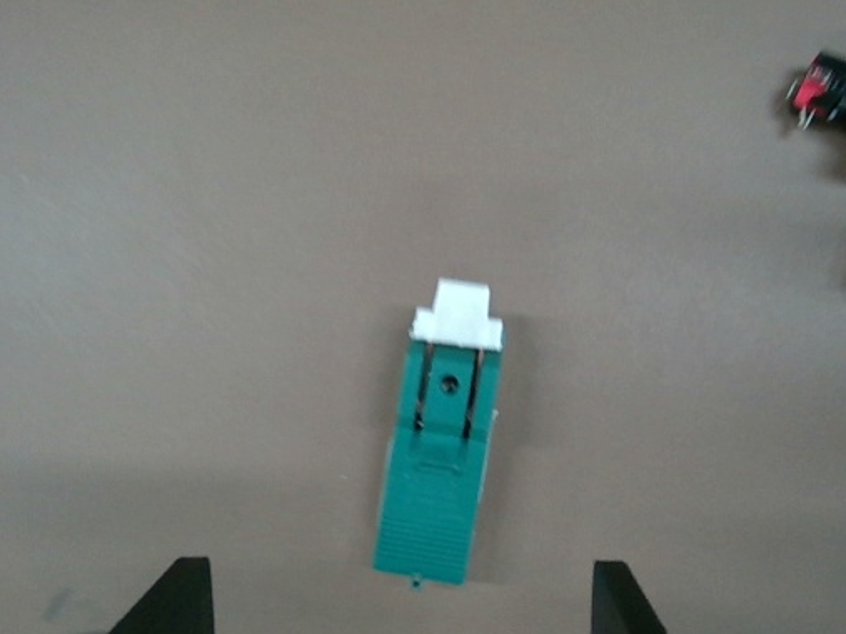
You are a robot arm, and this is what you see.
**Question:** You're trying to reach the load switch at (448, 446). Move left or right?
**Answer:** Confirmed: right.

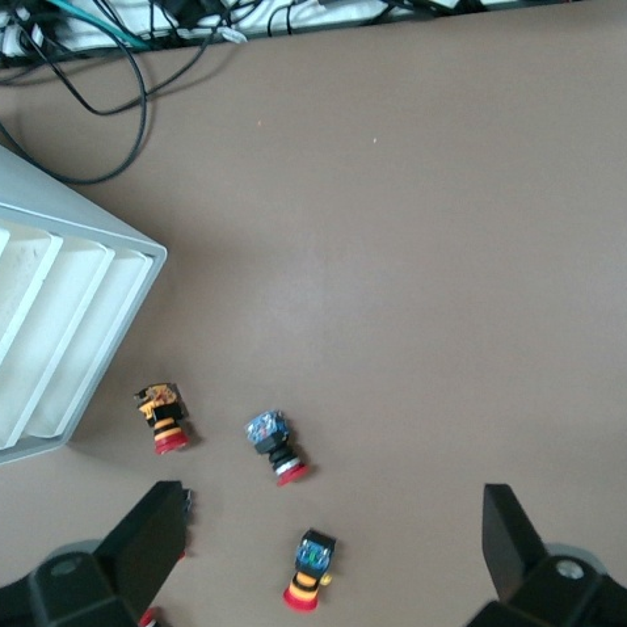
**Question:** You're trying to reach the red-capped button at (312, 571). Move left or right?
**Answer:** Confirmed: left.

